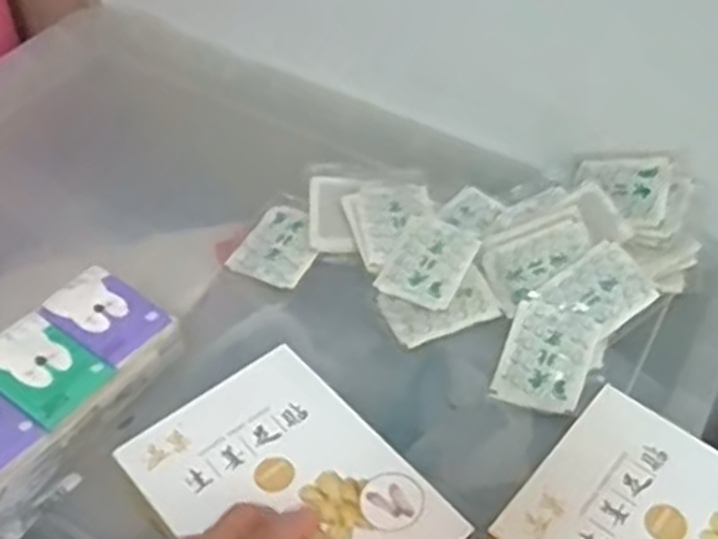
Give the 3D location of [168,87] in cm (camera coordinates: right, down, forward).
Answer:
(-17.8, -17.1, 84.0)

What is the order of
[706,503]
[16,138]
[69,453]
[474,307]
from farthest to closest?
[16,138] → [474,307] → [69,453] → [706,503]

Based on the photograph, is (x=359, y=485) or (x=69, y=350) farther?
(x=69, y=350)

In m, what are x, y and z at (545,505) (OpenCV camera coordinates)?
(0.100, 0.127, 0.466)

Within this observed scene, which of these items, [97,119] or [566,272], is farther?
[97,119]

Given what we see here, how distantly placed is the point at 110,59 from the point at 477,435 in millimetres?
507

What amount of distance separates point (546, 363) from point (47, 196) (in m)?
0.48

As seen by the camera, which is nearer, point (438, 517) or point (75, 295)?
point (438, 517)

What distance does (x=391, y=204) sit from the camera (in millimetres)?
701

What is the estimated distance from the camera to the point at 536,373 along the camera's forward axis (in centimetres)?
59.4

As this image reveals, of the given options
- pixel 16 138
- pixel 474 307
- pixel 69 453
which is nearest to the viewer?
pixel 69 453

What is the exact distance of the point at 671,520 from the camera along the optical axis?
456 mm

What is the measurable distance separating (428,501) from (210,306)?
25.7 centimetres

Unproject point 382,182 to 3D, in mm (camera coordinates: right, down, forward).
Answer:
(20, -71, 722)

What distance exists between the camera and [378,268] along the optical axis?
0.67 meters

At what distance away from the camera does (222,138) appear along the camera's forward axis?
0.83 metres

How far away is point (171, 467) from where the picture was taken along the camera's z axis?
0.50m

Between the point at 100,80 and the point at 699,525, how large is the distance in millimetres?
644

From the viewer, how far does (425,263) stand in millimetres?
657

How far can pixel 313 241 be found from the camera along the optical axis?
68.7 cm

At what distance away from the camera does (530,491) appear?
47.5 centimetres

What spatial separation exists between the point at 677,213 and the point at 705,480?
243 millimetres
